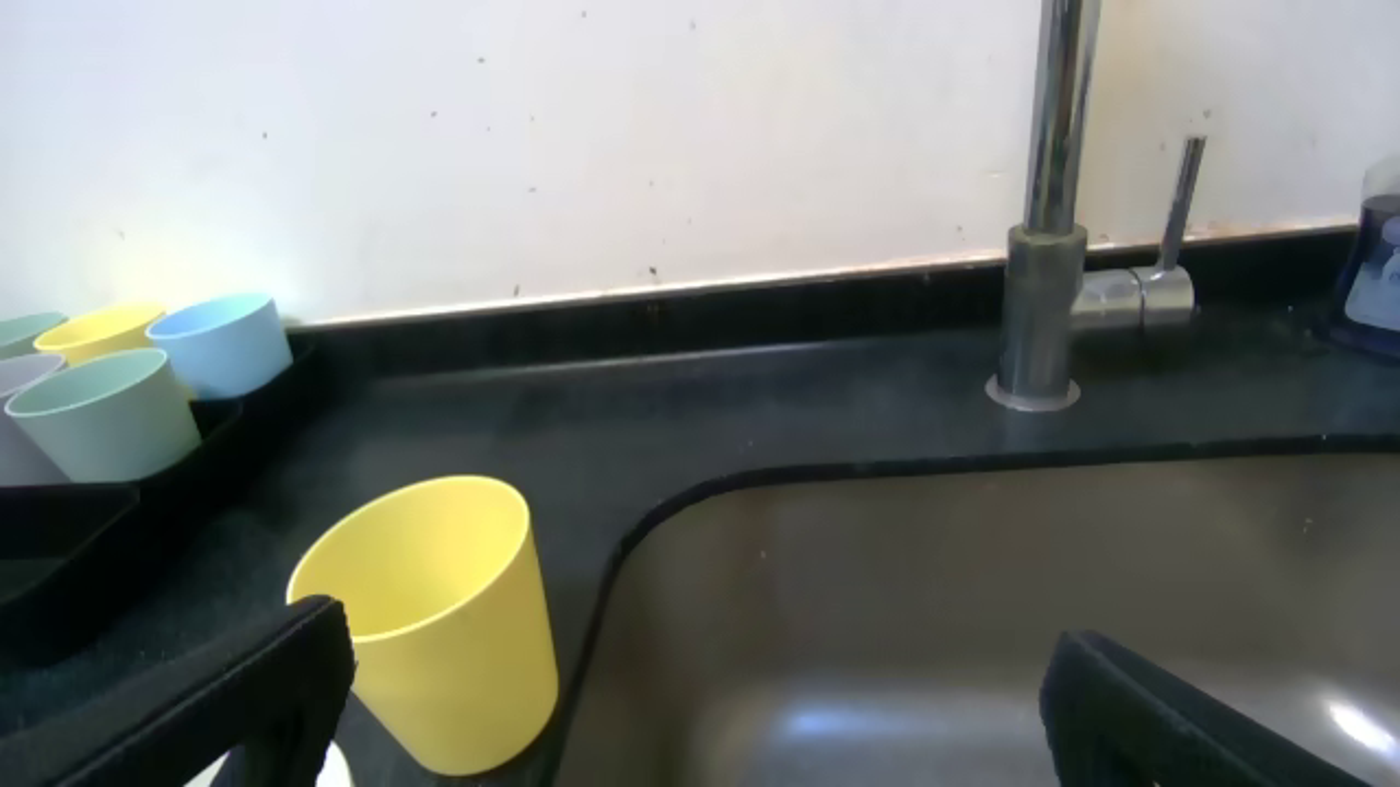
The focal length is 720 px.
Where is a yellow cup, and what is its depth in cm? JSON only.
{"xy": [425, 560], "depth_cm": 26.8}
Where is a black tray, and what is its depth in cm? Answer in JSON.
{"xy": [119, 527], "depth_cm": 35.5}
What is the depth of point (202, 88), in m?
0.461
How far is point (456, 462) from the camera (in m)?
0.437
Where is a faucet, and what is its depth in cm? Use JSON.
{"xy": [1062, 302], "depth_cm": 37.1}
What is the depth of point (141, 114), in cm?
47.3
